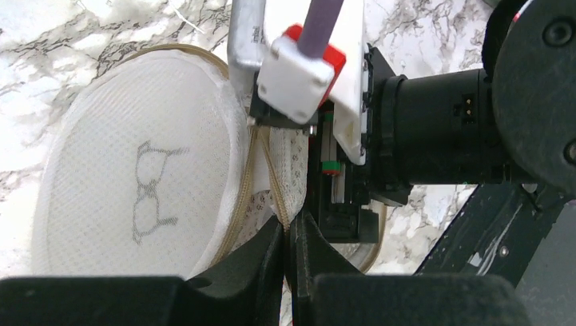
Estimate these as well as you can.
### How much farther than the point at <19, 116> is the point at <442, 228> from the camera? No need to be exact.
Roughly 13 cm

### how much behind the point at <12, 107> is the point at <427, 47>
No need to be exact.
Roughly 15 cm

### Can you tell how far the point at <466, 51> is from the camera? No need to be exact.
Roughly 40 cm

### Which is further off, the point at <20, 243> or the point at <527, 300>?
The point at <527, 300>

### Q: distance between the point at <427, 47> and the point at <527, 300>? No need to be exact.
Roughly 32 cm

